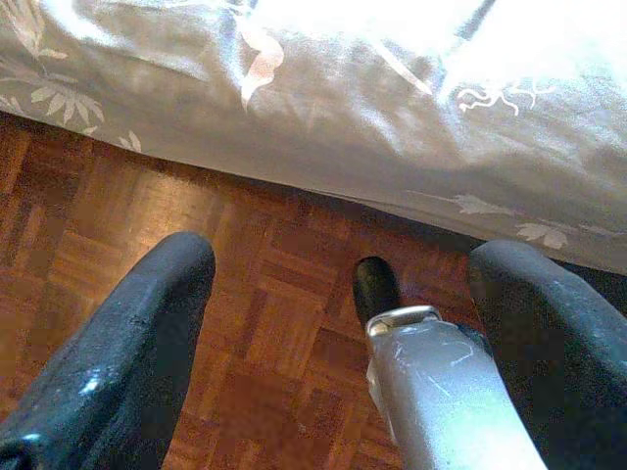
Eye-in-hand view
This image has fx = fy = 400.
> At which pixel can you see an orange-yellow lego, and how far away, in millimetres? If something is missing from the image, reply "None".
None
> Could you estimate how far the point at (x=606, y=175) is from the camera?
About 246 millimeters from the camera.
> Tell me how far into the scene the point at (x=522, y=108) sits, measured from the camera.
It's about 241 millimeters away.
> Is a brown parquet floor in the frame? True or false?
True
